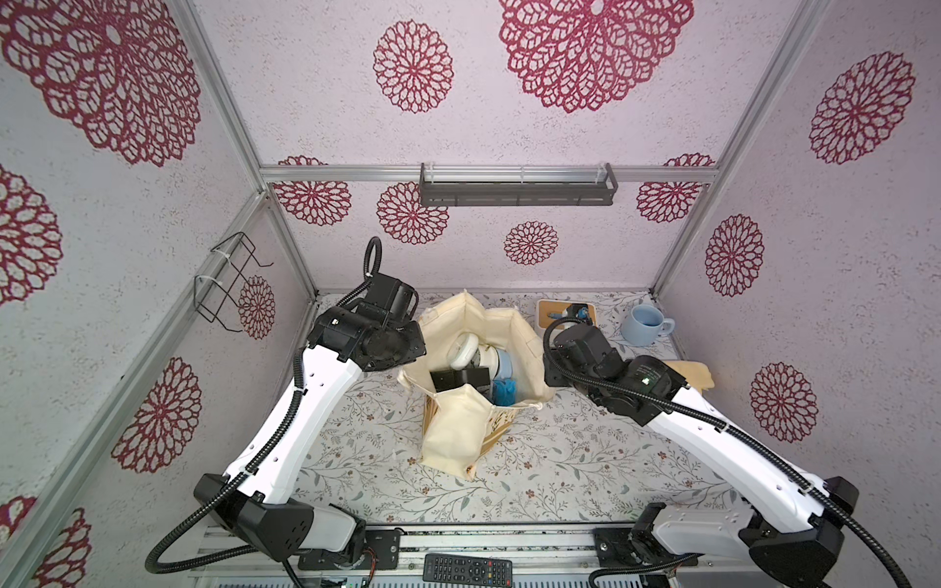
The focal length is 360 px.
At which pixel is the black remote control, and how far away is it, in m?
(490, 572), 0.719 m
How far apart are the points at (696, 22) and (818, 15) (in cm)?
21.5
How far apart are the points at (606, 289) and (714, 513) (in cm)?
80.7
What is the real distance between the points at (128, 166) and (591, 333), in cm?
78.5
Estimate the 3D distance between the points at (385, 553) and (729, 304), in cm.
101.7
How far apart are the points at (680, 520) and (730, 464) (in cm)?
23.9
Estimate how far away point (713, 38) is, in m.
0.744
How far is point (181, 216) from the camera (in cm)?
71.0
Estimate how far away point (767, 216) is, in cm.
82.0
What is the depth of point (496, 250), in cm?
116.1
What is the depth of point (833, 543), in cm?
36.8
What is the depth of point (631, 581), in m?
0.722
